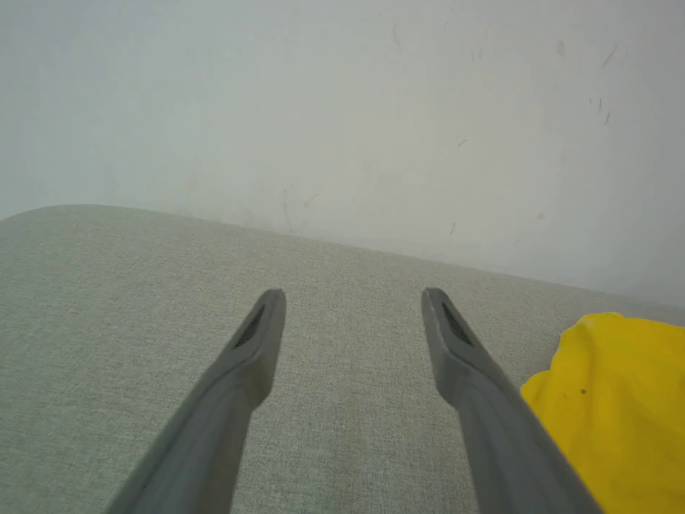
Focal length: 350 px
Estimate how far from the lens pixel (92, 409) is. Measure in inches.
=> 7.9
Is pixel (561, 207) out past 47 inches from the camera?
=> no
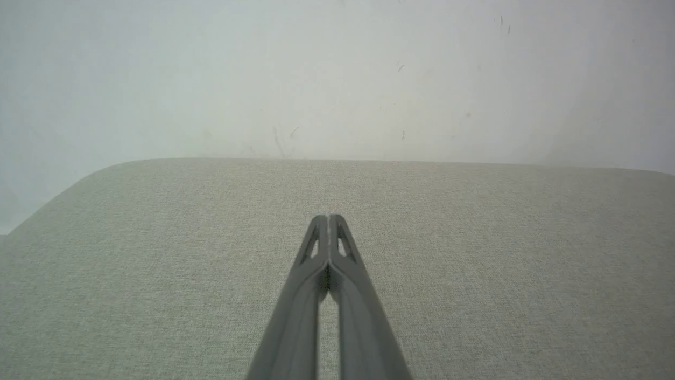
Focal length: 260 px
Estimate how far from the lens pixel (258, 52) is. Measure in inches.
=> 18.4
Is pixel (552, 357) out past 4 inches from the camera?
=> yes
